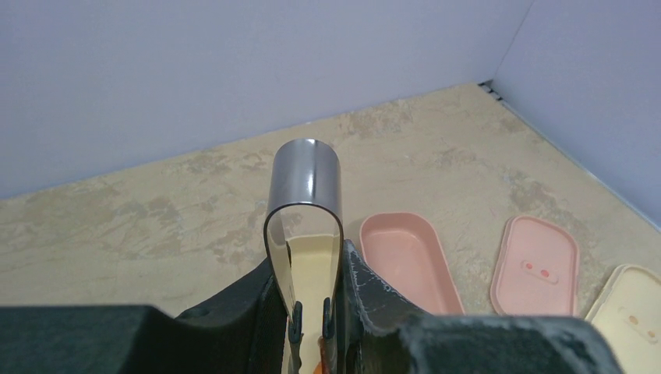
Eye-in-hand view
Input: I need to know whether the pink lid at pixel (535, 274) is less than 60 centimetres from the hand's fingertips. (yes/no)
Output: Yes
